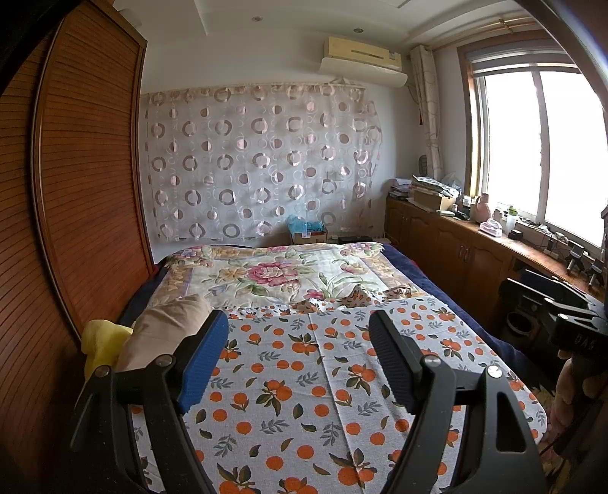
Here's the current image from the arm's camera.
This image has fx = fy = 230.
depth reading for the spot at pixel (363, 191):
2.2 m
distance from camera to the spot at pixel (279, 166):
2.0 m
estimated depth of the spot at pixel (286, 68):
1.6 m
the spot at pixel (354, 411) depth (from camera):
0.3 m
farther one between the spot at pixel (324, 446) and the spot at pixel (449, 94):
the spot at pixel (449, 94)
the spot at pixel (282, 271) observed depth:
1.2 m
